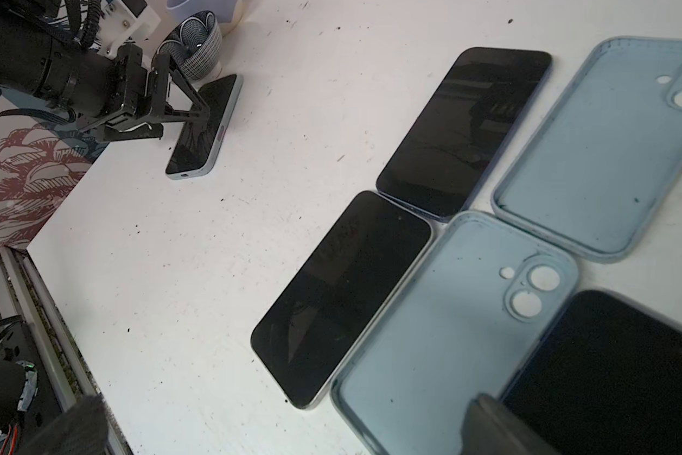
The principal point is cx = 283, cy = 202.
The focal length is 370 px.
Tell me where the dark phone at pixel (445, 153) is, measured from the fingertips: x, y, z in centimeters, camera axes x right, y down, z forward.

(12.1, -8.6, 18.2)

